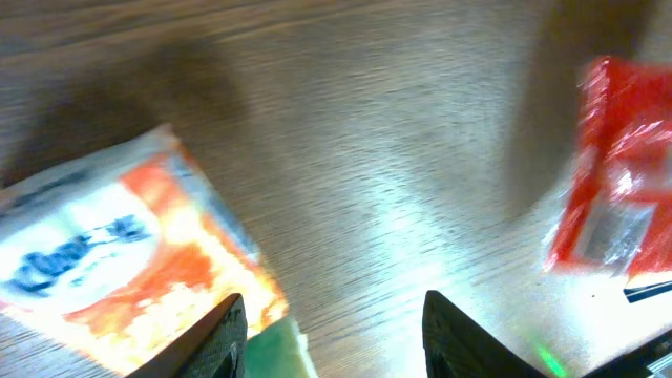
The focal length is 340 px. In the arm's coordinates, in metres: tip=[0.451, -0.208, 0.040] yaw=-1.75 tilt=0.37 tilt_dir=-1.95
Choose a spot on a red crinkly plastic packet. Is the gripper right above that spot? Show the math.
Red crinkly plastic packet: pixel (614, 237)
Going straight down, the gripper lands at: (291, 219)
Error right in the picture ≈ 0.160 m
Error up in the picture ≈ -0.029 m
Picture right, in the arm's axes = (cos(yaw), sin(yaw)) = (cos(-1.75), sin(-1.75)) = (-0.178, -0.984)
Picture up, in the arm's axes = (-sin(yaw), cos(yaw)) = (0.984, -0.178)
Move = error right × picture right + error up × picture up = 0.160 × (-0.178, -0.984) + (-0.029) × (0.984, -0.178) = (-0.057, -0.152) m
Target = tip + move = (0.451, -0.208) + (-0.057, -0.152) = (0.394, -0.360) m
Distance to move = √((-0.057)² + (-0.152)²) = 0.162 m
Lined up (within 0.02 m)? 0.162 ≥ 0.02, so no
